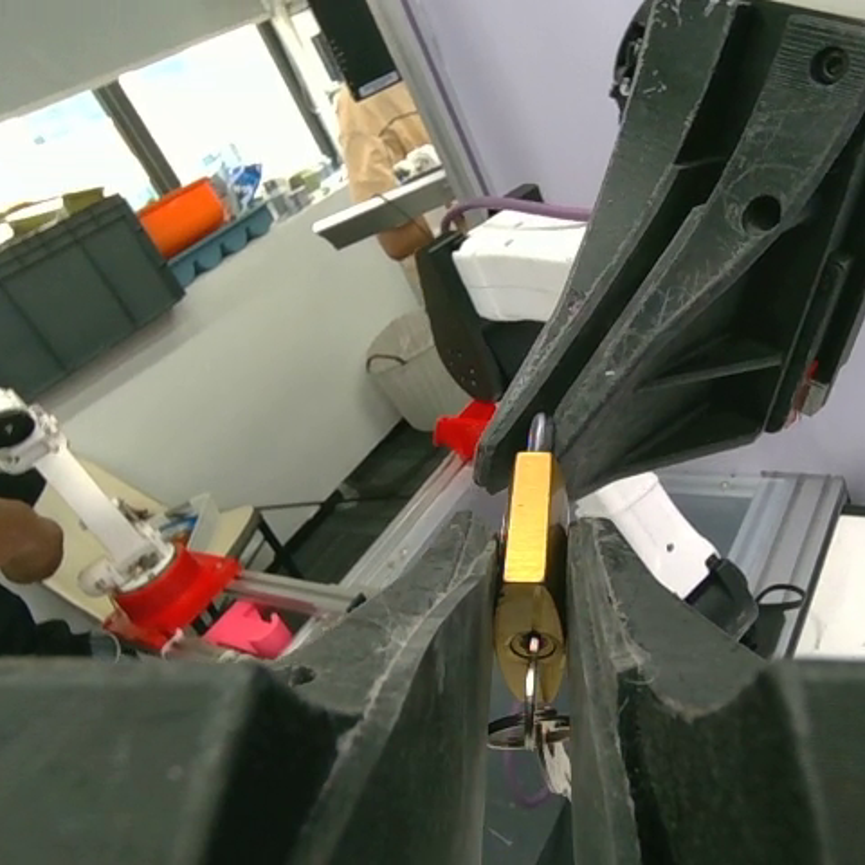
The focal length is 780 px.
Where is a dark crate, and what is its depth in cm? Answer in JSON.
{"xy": [24, 316], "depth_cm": 186.6}
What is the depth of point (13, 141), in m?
2.22
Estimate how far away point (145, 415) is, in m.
2.18
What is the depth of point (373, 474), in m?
2.78
